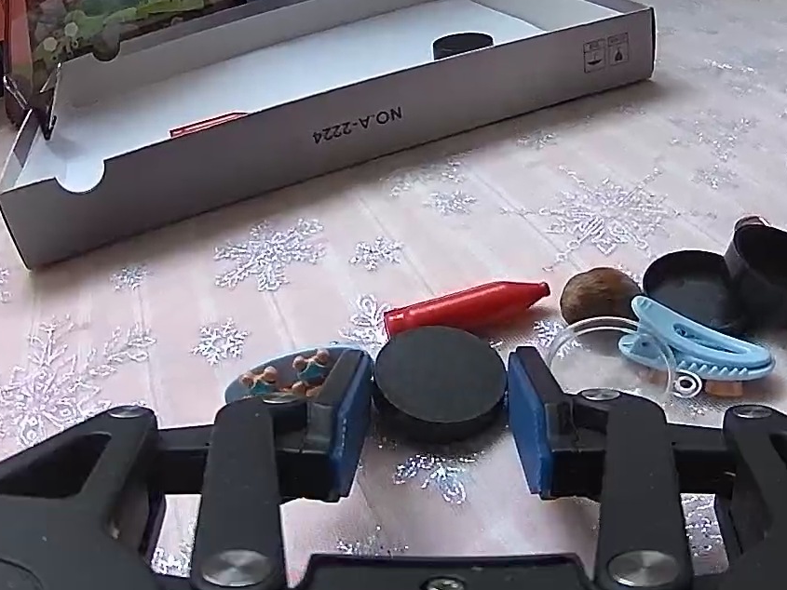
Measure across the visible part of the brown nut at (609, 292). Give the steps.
Physical span ≈ 2.2 cm
Edges: (559, 298), (640, 290)
Span in the image = √((640 - 559)² + (298 - 290)²) = 81 px
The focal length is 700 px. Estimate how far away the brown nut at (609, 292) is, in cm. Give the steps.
Depth = focal length × physical span / span in the image = 700 × 2.2 / 81 = 19.0 cm
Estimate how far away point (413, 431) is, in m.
0.152
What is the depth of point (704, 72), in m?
0.333
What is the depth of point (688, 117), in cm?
29.1
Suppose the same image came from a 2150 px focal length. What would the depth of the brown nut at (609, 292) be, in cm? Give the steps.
Depth = focal length × physical span / span in the image = 2150 × 2.2 / 81 = 58.4 cm
